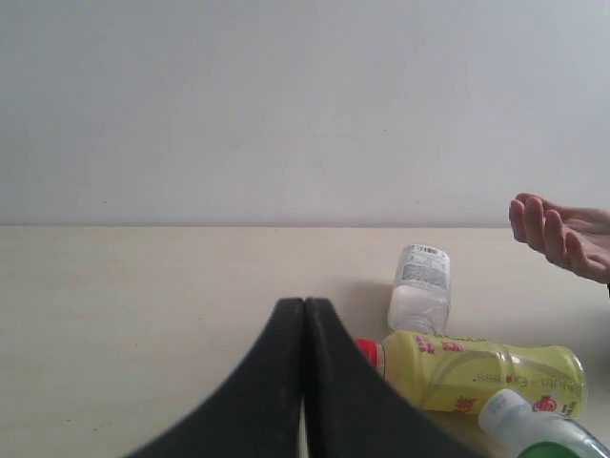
<question>Tell me: the spot at (84,435) or the spot at (369,21), which is nearer the camera?</question>
<answer>The spot at (84,435)</answer>
<question>If you measured straight from the spot at (84,435) to the yellow bottle located at (480,370) with a ruler, what would you get?</question>
<answer>About 0.31 m</answer>
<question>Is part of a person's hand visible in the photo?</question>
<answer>Yes, part of a hand is visible.</answer>
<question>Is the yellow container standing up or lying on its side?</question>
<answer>Lying on its side</answer>
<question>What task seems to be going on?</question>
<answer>The gripper seems to be about to pick up or sort the containers on the table.</answer>
<question>Depth to the spot at (355,171), please.</question>
<answer>About 0.75 m</answer>
